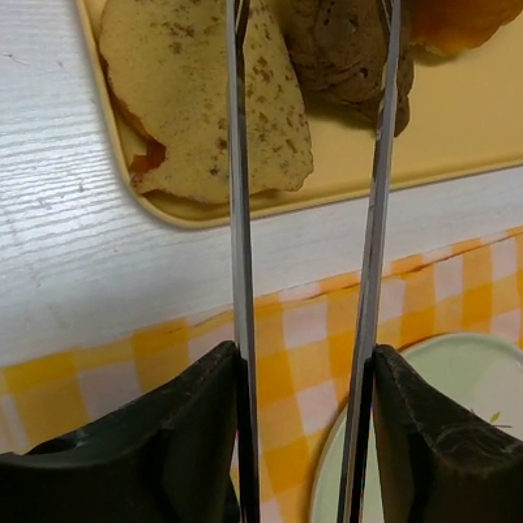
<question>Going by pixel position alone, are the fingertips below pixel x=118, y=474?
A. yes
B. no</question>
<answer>B.</answer>
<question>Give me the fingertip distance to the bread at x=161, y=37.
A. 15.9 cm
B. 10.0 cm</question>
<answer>A.</answer>
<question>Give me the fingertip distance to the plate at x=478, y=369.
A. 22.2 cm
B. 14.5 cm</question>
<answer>A.</answer>
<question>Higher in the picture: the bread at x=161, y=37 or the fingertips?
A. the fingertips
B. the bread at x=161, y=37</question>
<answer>B.</answer>
